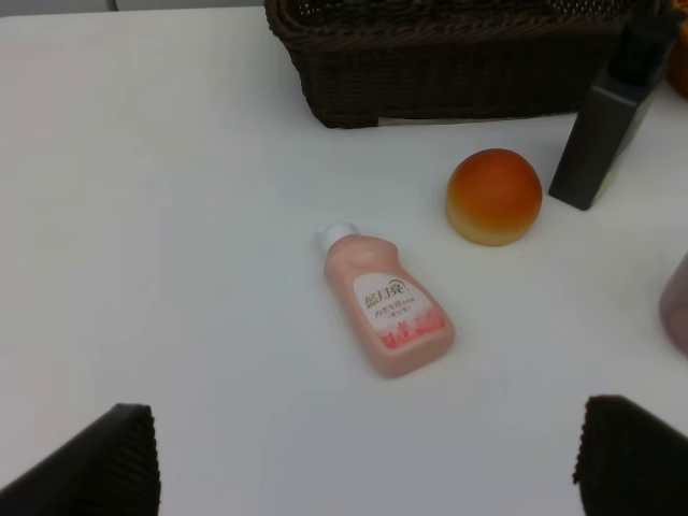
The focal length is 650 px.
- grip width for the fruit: 2.6 inches.
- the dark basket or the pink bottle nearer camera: The pink bottle.
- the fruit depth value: 17.6 inches.
